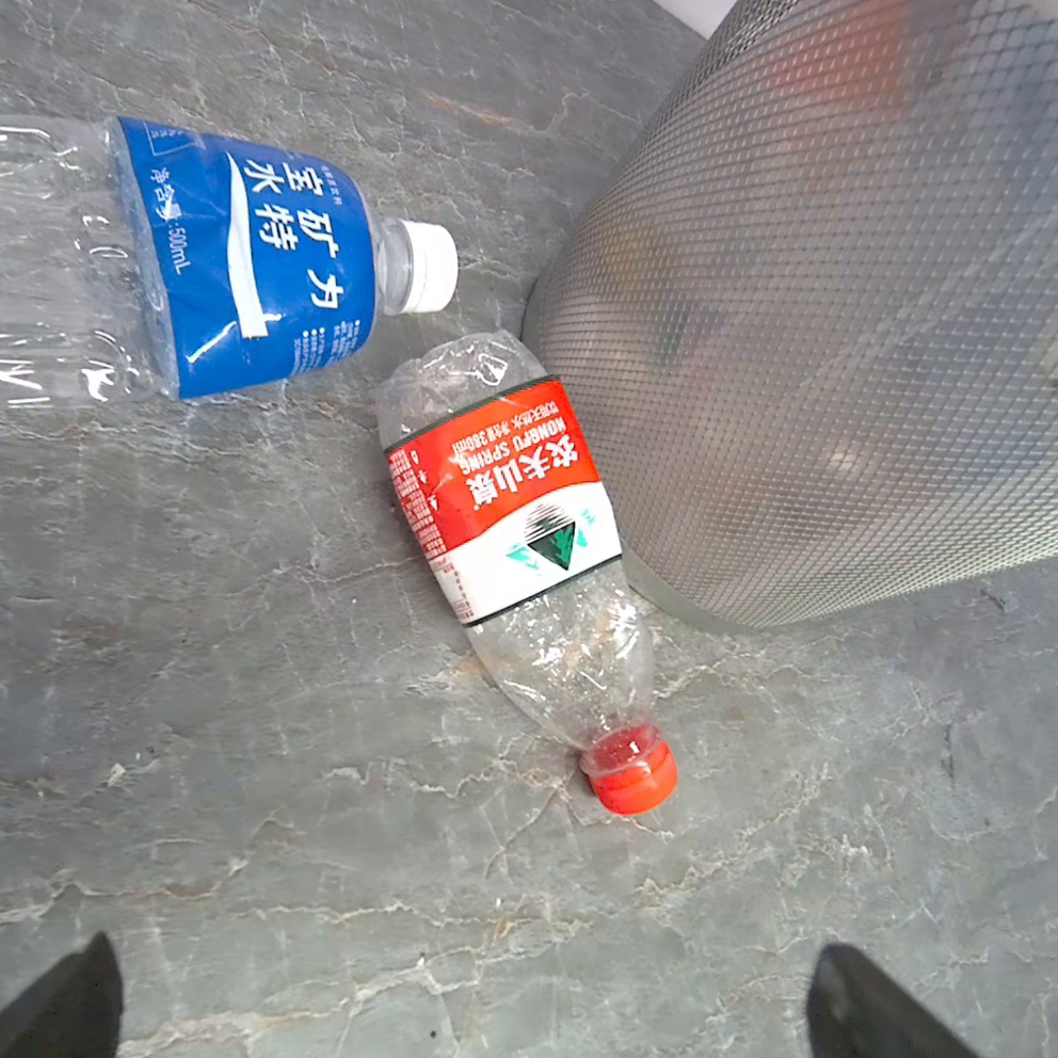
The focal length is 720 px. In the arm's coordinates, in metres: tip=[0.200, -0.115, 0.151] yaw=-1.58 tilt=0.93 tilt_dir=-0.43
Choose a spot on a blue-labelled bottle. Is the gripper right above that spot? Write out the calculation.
Blue-labelled bottle: pixel (208, 246)
Spot straight below the gripper: (204, 933)
Error right in the picture: about -0.029 m
Error up in the picture: about 0.184 m
Picture right, in the arm's axes = (cos(yaw), sin(yaw)) = (cos(-1.58), sin(-1.58)) = (-0.009, -1.000)
Picture up, in the arm's axes = (-sin(yaw), cos(yaw)) = (1.000, -0.009)
Move = error right * picture right + error up * picture up = -0.029 * (-0.009, -1.000) + 0.184 * (1.000, -0.009) = (0.184, 0.027) m
Goal = tip + move = (0.200, -0.115) + (0.184, 0.027) = (0.384, -0.088) m
Distance to move = sqrt(0.184^2 + 0.027^2) = 0.186 m
Lined up (within 0.02 m)? 0.186 >= 0.02, so no
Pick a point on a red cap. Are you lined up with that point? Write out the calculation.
Red cap: pixel (635, 775)
Spot straight below the gripper: (204, 933)
Error right in the picture: about 0.141 m
Error up in the picture: about 0.045 m
Picture right, in the arm's axes = (cos(yaw), sin(yaw)) = (cos(-1.58), sin(-1.58)) = (-0.009, -1.000)
Picture up, in the arm's axes = (-sin(yaw), cos(yaw)) = (1.000, -0.009)
Move = error right * picture right + error up * picture up = 0.141 * (-0.009, -1.000) + 0.045 * (1.000, -0.009) = (0.044, -0.141) m
Goal = tip + move = (0.200, -0.115) + (0.044, -0.141) = (0.244, -0.256) m
Distance to move = sqrt(0.044^2 + (-0.141)^2) = 0.148 m
Lined up (within 0.02 m)? 0.148 >= 0.02, so no
